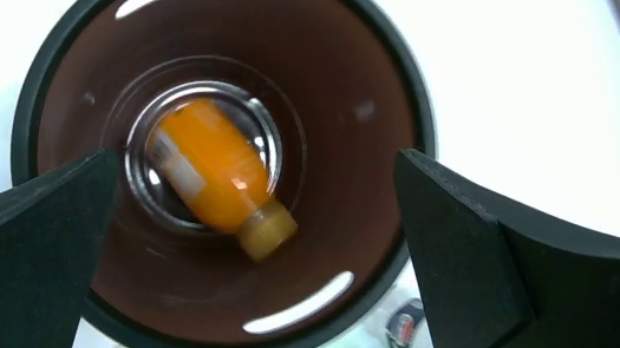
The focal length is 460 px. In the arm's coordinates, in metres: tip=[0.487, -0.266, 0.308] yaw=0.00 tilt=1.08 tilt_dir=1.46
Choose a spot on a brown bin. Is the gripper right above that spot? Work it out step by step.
Brown bin: pixel (33, 102)
Where the gripper would land: (219, 173)
Gap right in the picture: about -0.084 m
Gap up in the picture: about 0.026 m
Picture right, in the arm's axes = (cos(yaw), sin(yaw)) = (cos(0.00), sin(0.00)) = (1.000, 0.000)
Picture up, in the arm's axes = (-sin(yaw), cos(yaw)) = (0.000, 1.000)
Move = gap right * picture right + gap up * picture up = -0.084 * (1.000, 0.000) + 0.026 * (0.000, 1.000) = (-0.084, 0.026) m
New position = tip + move = (0.487, -0.266) + (-0.084, 0.026) = (0.403, -0.240) m
Distance to move = sqrt((-0.084)^2 + 0.026^2) = 0.088 m
Lined up (within 0.02 m)? 0.088 >= 0.02, so no
